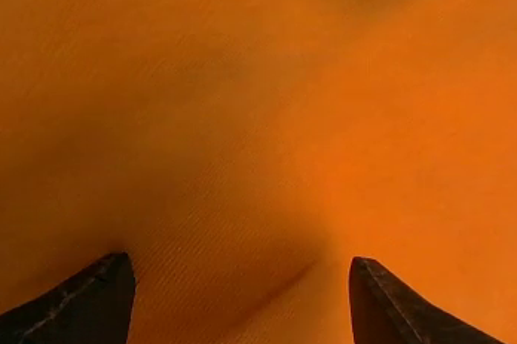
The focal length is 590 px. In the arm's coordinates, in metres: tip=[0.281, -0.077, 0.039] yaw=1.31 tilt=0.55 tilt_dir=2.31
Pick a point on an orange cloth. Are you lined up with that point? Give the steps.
Orange cloth: at (245, 67)
Where the gripper would land: (226, 250)
Gap right in the image ~ 0.006 m
Gap up in the image ~ 0.049 m
Image right, in the arm's axes = (cos(yaw), sin(yaw)) = (cos(1.31), sin(1.31)) = (0.258, 0.966)
Image up, in the arm's axes = (-sin(yaw), cos(yaw)) = (-0.966, 0.258)
Move = gap right * image right + gap up * image up = 0.006 * (0.258, 0.966) + 0.049 * (-0.966, 0.258) = (-0.046, 0.018) m
Target = tip + move = (0.281, -0.077) + (-0.046, 0.018) = (0.235, -0.059) m
Length of the move = sqrt((-0.046)**2 + 0.018**2) = 0.049 m
Lined up (within 0.02 m)? 0.049 >= 0.02, so no
